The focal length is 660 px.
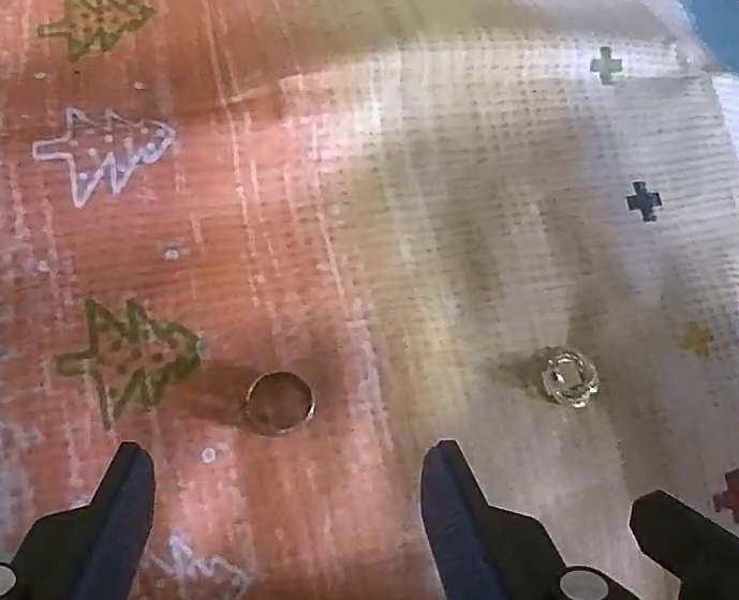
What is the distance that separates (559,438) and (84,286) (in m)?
0.154

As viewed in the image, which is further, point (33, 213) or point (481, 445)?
point (481, 445)

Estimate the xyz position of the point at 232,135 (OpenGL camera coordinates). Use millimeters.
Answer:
(-42, 51, -196)

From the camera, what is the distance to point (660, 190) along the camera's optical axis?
23.9 centimetres

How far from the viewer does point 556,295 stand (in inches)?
8.54

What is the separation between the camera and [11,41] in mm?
197

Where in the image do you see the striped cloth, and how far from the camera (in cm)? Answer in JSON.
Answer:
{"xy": [382, 43], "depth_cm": 21.7}

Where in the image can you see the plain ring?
[280,400]

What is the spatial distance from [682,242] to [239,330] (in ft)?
0.556

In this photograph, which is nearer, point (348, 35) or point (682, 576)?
point (682, 576)

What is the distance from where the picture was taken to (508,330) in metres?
0.210

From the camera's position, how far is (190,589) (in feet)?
0.527

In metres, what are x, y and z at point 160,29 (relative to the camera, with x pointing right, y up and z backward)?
(-0.072, 0.097, -0.211)

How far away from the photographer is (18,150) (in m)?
0.174

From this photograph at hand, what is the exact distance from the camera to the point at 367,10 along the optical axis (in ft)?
0.740

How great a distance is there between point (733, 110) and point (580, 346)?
141 millimetres

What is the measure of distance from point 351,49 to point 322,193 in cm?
5.3

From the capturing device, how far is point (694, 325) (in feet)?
0.729

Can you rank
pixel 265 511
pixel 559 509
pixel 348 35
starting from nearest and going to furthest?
pixel 265 511 → pixel 559 509 → pixel 348 35
